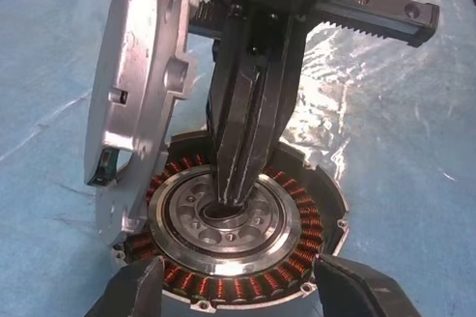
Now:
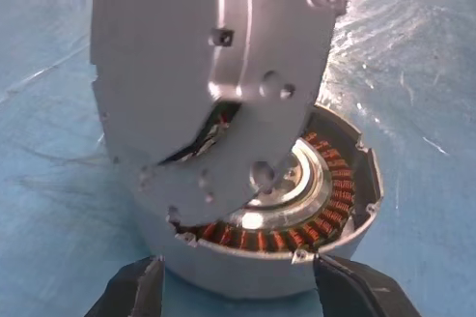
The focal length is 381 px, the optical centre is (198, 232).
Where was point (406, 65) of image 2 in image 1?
[419, 96]
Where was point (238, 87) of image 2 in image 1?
moved
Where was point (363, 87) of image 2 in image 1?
[380, 120]
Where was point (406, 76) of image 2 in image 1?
[421, 108]
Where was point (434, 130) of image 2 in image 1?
[451, 164]
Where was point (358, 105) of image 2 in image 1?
[377, 139]
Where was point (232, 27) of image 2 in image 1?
moved
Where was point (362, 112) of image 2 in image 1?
[382, 146]
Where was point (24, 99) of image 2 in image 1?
[56, 132]
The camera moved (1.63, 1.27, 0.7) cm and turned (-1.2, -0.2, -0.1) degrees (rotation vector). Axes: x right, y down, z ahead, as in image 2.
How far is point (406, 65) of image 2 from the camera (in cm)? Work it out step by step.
Same point in image 1: (419, 96)
Lens distortion: small
Without the rotation = (419, 96) rotated by (1.2, 0.2, 0.1) degrees = (423, 87)
Disparity in y = 87 - 65 = 22 px
Pixels from centre = 87 - 232 = -145 px
Depth = (focal length × move down - pixels from centre × move ahead) / disparity = (381 × 1.27 - (-145) × 0.7) / 22 = (483.87 - (-101.5)) / 22 = 585.37 / 22 = 26.6 cm
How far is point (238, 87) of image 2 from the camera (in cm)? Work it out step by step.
Same point in image 1: it moved, so can't triangulate
Depth ≈ 8.4 cm
